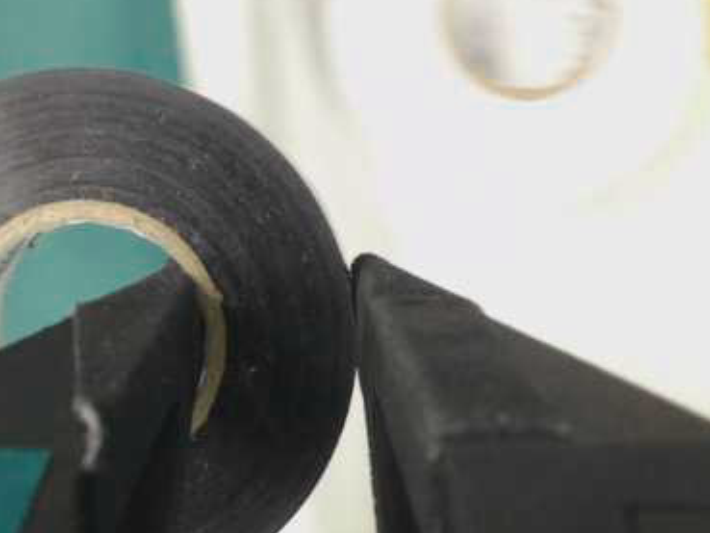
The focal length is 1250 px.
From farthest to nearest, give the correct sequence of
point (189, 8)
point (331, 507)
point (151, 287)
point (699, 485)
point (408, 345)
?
1. point (331, 507)
2. point (189, 8)
3. point (151, 287)
4. point (408, 345)
5. point (699, 485)

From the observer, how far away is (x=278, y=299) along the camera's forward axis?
14.2 cm

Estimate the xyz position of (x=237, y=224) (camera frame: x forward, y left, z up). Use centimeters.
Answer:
(14.0, 1.3, 0.5)

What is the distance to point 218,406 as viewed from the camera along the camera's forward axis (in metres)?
0.144

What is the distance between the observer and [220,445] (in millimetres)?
145

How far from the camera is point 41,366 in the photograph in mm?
107

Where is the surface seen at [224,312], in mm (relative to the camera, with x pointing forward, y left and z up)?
(141, 15, -5)

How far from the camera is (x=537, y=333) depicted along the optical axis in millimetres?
261

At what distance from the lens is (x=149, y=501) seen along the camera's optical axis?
0.119m

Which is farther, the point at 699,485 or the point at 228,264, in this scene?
the point at 228,264

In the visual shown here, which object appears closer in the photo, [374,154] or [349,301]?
[349,301]

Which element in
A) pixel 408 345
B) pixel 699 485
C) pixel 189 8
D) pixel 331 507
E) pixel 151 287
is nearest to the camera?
pixel 699 485

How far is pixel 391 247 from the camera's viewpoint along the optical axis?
25.9cm

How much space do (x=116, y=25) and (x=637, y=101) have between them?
0.355 ft

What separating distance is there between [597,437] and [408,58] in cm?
16.4

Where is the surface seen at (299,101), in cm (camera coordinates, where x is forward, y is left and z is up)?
(25.8, 1.2, 3.4)

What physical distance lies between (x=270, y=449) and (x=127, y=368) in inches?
1.65

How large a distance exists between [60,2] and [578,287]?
12.4cm

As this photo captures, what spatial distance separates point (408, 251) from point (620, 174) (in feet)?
0.147

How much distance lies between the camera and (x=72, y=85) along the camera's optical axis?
0.456 ft

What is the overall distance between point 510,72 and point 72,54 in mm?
93

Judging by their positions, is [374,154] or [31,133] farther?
[374,154]

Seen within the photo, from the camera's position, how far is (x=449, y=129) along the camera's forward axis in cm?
24.5
